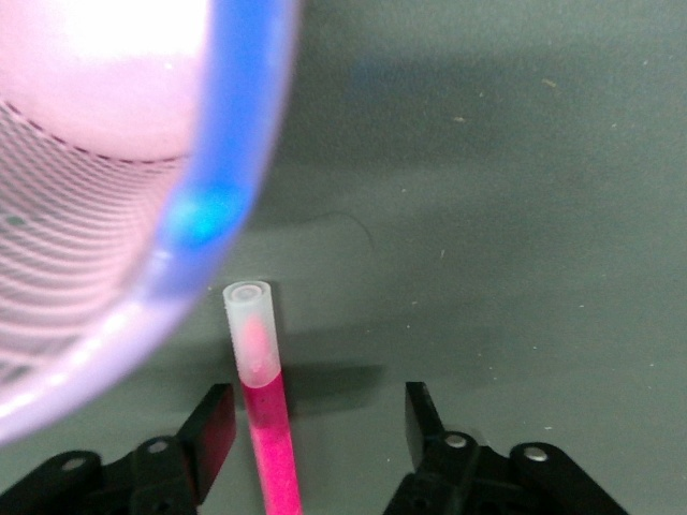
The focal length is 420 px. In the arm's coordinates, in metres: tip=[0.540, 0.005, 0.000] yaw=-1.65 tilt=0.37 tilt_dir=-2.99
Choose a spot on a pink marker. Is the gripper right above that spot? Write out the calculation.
Pink marker: at (261, 408)
Where the gripper would land: (320, 406)
Offset right in the image ≈ -0.022 m
Offset up in the image ≈ 0.011 m
Image right, in the arm's axes = (cos(yaw), sin(yaw)) = (cos(-1.65), sin(-1.65)) = (-0.079, -0.997)
Image up, in the arm's axes = (-sin(yaw), cos(yaw)) = (0.997, -0.079)
Move = offset right * image right + offset up * image up = -0.022 * (-0.079, -0.997) + 0.011 * (0.997, -0.079) = (0.013, 0.021) m
New position = tip + move = (0.540, 0.005) + (0.013, 0.021) = (0.553, 0.026) m
Distance to move = sqrt(0.013^2 + 0.021^2) = 0.025 m
Lined up (within 0.02 m)? 0.025 >= 0.02, so no
